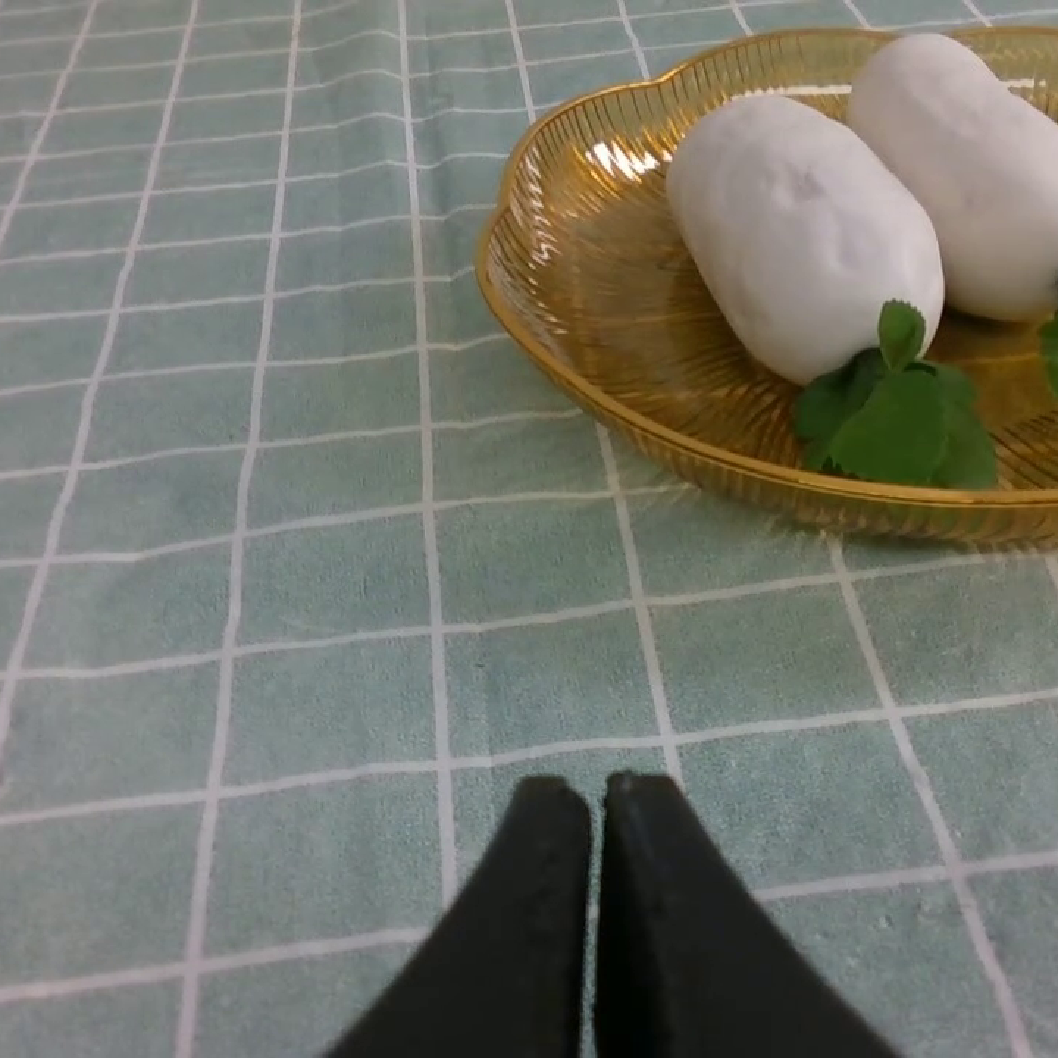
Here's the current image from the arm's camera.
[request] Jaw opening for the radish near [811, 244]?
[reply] 0.056 m
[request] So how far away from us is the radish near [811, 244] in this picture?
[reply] 0.334 m
